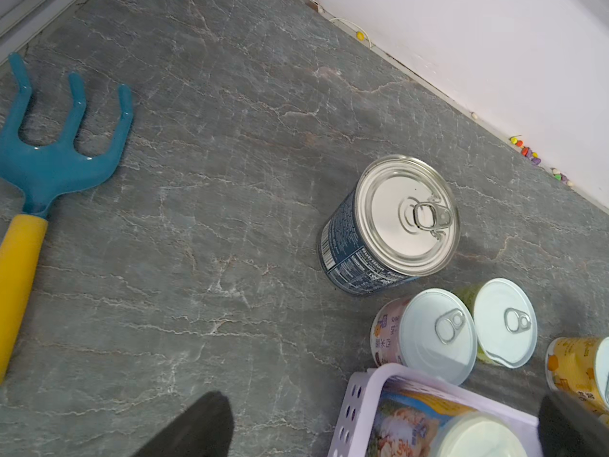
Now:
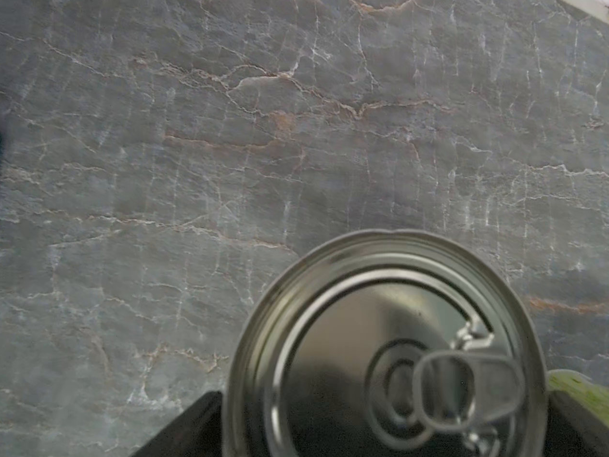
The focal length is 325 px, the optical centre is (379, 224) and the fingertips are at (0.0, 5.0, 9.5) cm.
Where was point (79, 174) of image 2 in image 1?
[183, 147]
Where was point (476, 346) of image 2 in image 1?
[436, 203]
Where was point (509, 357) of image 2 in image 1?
[446, 207]
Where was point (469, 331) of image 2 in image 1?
[432, 197]
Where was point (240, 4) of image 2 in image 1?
[287, 73]
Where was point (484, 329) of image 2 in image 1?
[438, 197]
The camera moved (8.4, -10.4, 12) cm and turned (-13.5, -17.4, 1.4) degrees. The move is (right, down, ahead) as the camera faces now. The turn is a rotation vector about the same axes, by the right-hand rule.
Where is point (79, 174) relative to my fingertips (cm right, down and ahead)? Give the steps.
Match in image 1: (183, 147)
Lens distortion: small
Corrected for the turn = (183, 147) rotated by (13.5, 17.4, -1.4) degrees = (288, 79)
Shift in x = 288 - 79 = 209 px
Pixels from centre = 288 - 379 = -91 px
Depth = (focal length × move right - pixels from centre × move ahead) / shift = (325 × 8.4 - (-91) × 12) / 209 = (2730 - (-1092)) / 209 = 3822 / 209 = 18.3 cm
Right of the camera ≈ -16.9 cm
Down from the camera ≈ -2.6 cm
Offset = (right, down, depth) - fingertips = (-16.9, -2.6, 18.3) - (0.0, 5.0, 9.5) = (-16.9, -7.6, 8.8) cm
Between the fingers? no
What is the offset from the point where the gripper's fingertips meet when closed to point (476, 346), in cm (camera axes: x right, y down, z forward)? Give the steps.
Match in image 1: (436, 203)
Lens distortion: small
Corrected for the turn = (436, 203) rotated by (13.5, 17.4, -1.4) degrees = (552, 113)
Shift in y = 113 - 346 = -233 px
Pixels from centre = 113 - 224 = -111 px
Depth = (focal length × move down - pixels from centre × move ahead) / shift = (325 × (-10.4) - (-111) × 12) / (-233) = (-3380 - (-1332)) / (-233) = -2048 / (-233) = 8.8 cm
Right of the camera ≈ 2.6 cm
Down from the camera ≈ 3.1 cm
Offset = (right, down, depth) - fingertips = (2.6, 3.1, 8.8) - (0.0, 5.0, 9.5) = (2.6, -1.9, -0.7) cm
Between the fingers? no
